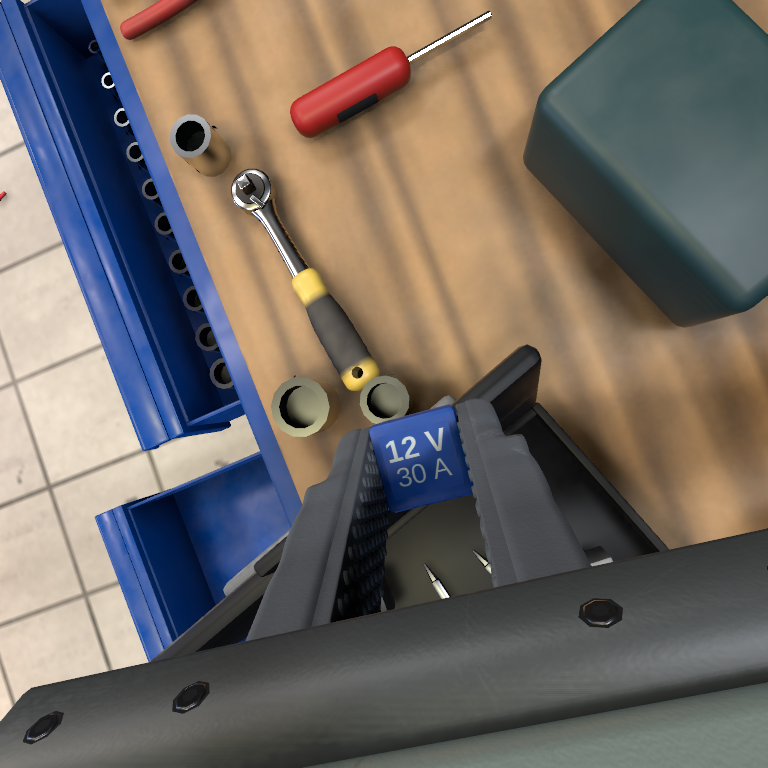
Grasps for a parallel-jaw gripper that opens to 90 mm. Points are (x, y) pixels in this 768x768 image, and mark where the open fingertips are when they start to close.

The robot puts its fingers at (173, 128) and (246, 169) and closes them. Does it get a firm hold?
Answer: Yes

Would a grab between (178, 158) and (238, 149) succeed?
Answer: Yes

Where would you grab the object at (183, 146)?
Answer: [[185, 178], [230, 126]]

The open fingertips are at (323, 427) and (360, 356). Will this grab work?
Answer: No

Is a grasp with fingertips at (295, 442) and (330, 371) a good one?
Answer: Yes

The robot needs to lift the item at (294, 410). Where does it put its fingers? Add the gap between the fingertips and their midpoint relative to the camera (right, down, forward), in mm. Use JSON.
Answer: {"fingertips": [[307, 364], [314, 447]], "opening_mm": 65, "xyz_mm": [-58, 17, 438]}

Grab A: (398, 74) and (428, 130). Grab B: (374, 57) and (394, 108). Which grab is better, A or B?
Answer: B

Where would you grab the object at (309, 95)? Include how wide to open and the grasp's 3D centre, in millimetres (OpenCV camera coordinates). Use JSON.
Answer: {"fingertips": [[341, 56], [390, 130]], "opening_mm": 73, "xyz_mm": [-14, -230, 438]}

